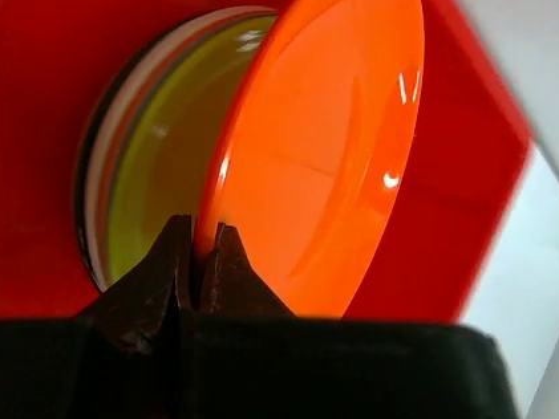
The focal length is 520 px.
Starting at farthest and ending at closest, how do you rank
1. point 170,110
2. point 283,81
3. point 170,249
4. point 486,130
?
point 486,130, point 170,110, point 283,81, point 170,249

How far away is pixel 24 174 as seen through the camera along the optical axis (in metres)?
0.192

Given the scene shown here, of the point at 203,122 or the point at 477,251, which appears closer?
the point at 203,122

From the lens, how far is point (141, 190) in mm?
179

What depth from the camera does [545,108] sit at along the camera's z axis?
1.539 feet

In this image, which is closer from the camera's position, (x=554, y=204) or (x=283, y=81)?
(x=283, y=81)

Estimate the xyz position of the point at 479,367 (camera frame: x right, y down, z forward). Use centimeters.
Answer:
(1.3, 1.0, 3.5)

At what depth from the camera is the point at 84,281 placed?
0.225 meters

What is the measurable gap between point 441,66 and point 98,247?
198mm

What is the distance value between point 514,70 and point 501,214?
0.490 feet

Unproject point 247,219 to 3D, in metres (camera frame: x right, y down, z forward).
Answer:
(-0.010, 0.003, 0.166)

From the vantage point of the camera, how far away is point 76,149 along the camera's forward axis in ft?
0.668

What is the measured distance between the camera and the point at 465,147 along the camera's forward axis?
34.5 cm

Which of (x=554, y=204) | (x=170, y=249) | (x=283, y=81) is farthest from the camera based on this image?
(x=554, y=204)

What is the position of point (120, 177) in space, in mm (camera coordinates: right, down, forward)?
(-55, -11, 175)

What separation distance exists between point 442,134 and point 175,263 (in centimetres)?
28.1

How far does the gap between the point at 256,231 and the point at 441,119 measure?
20.8 cm

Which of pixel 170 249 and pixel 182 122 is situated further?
pixel 182 122

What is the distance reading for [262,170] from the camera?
166 millimetres

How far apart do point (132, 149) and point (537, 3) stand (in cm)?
27.6

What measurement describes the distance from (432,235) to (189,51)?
231 mm

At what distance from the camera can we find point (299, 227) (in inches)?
7.91

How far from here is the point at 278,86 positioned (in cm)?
15.6
